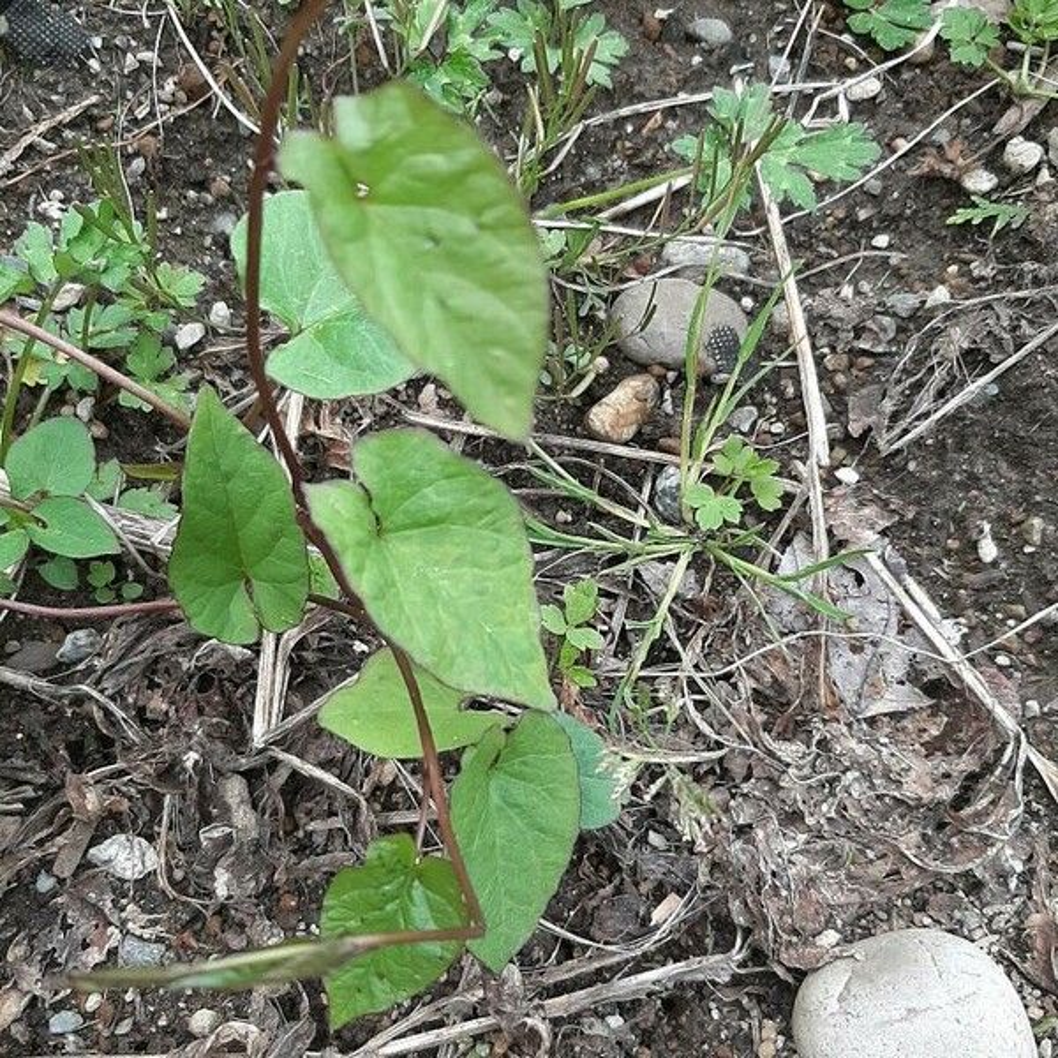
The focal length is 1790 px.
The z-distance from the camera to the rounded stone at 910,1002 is 47.2 centimeters.
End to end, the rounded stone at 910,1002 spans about 6.0 centimeters.
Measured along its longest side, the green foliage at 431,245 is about 6.3 centimeters.
